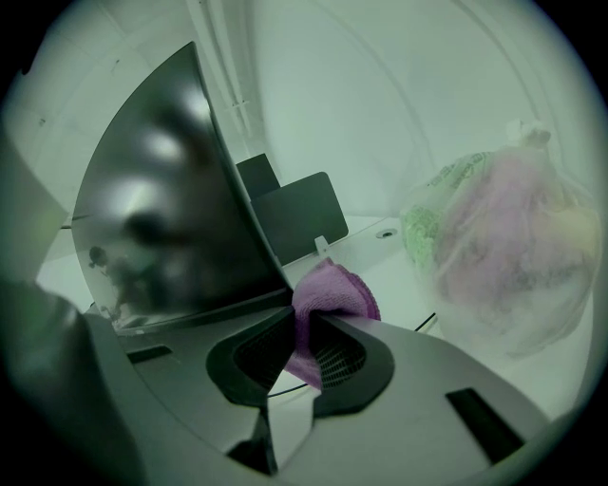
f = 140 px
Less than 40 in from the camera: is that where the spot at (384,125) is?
Yep

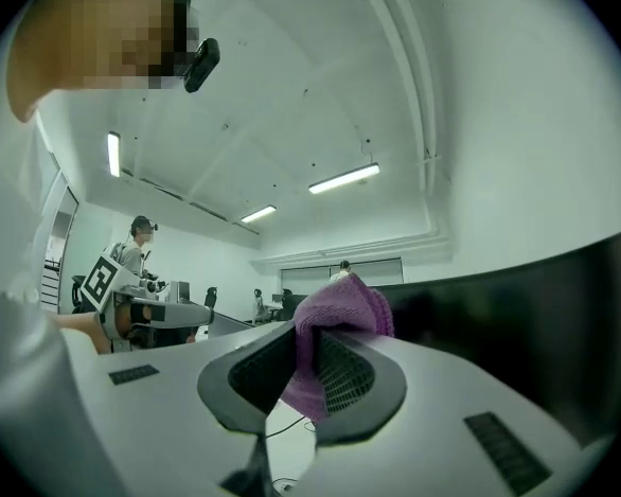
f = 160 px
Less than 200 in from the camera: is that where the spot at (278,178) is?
Yep

